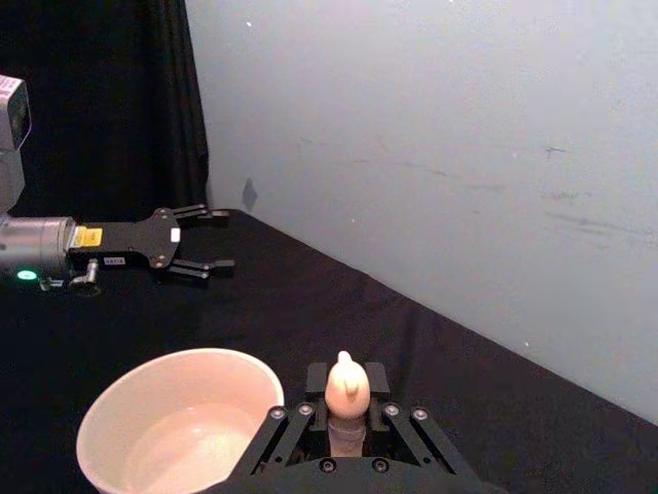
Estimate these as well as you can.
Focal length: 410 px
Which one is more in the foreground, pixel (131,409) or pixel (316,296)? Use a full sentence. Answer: Depth-wise, of pixel (131,409) and pixel (316,296), the nearer is pixel (131,409).
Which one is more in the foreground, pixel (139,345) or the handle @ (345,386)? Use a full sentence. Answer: Depth-wise, of pixel (139,345) and the handle @ (345,386), the nearer is the handle @ (345,386).
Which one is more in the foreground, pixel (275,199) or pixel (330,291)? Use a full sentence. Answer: Depth-wise, of pixel (275,199) and pixel (330,291), the nearer is pixel (330,291).
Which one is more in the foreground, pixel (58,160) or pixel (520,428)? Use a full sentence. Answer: Depth-wise, of pixel (58,160) and pixel (520,428), the nearer is pixel (520,428).
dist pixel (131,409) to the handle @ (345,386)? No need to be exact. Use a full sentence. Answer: Going straight from pixel (131,409) to the handle @ (345,386) covers 23cm.
